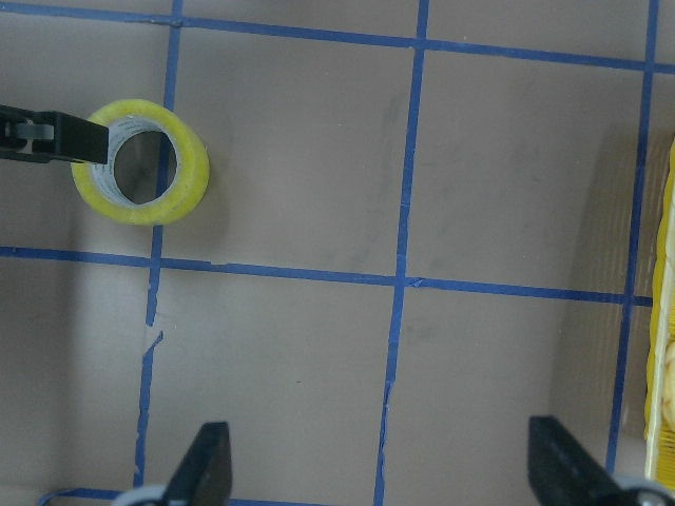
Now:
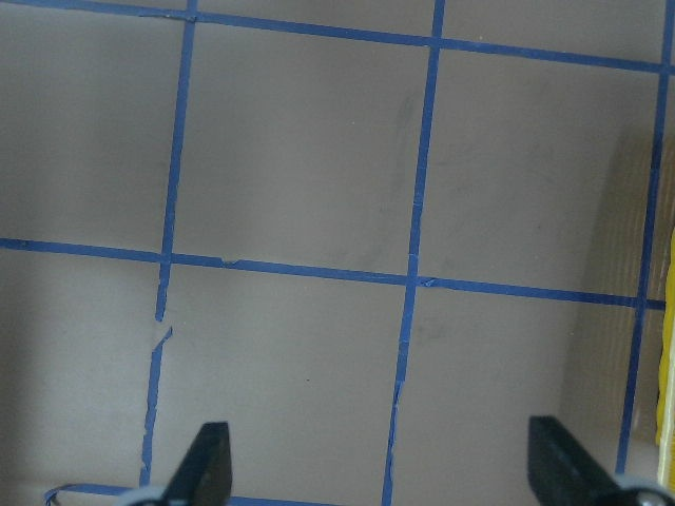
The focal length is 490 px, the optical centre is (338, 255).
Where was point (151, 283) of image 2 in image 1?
[141, 287]
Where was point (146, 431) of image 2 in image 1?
[138, 435]
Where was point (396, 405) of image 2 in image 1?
[386, 405]
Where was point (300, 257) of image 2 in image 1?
[288, 260]
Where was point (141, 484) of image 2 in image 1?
[135, 487]
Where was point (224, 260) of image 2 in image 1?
[213, 264]
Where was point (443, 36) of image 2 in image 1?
[428, 37]
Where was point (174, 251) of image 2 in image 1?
[163, 255]
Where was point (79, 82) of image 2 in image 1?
[66, 89]
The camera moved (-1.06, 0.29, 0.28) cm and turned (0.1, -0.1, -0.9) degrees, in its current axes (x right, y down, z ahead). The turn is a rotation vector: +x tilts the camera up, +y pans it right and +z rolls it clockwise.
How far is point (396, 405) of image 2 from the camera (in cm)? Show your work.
Same point in image 1: (386, 405)
Lens distortion: small
Corrected for the turn = (386, 405) rotated by (-0.1, 0.1, 0.9) degrees = (385, 407)
Shift in x = 385 - 396 = -11 px
Pixels from centre = 385 - 338 = 47 px
Depth = (focal length × move right - pixels from centre × move ahead) / shift = (490 × (-1.06) - 47 × 0.28) / (-11) = (-519.4 - 13.16) / (-11) = -532.56 / (-11) = 48.4 cm
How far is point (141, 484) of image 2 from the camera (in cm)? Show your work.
Same point in image 1: (135, 487)
Lens distortion: small
Corrected for the turn = (135, 487) rotated by (-0.1, 0.1, 0.9) degrees = (132, 485)
Shift in x = 132 - 141 = -9 px, too small to triangulate
Estimated depth ≈ 48.5 cm
